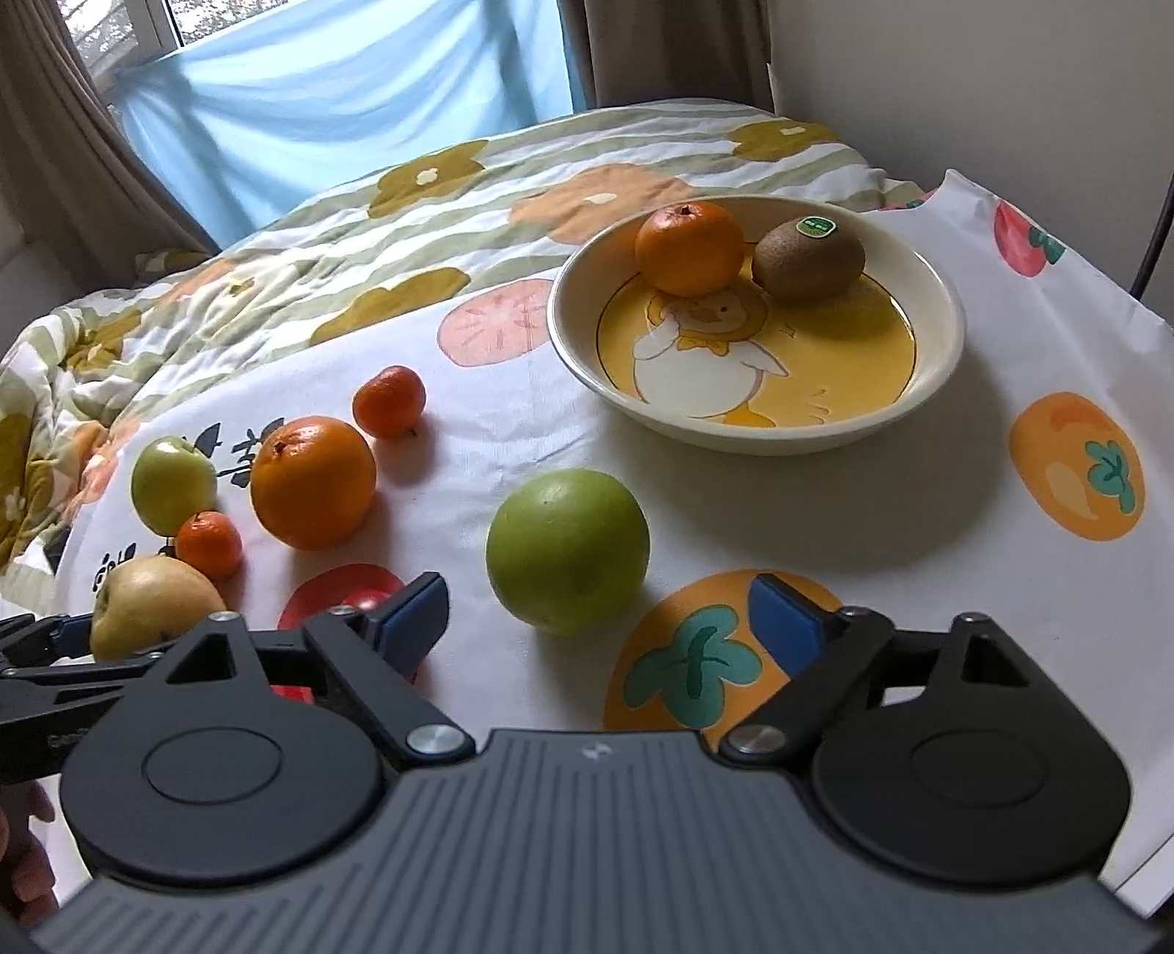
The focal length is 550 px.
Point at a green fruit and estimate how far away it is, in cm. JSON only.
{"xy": [567, 551], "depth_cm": 15.5}
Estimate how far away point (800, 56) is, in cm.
99.6
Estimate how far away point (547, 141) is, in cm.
100.5
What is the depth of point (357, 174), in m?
1.33
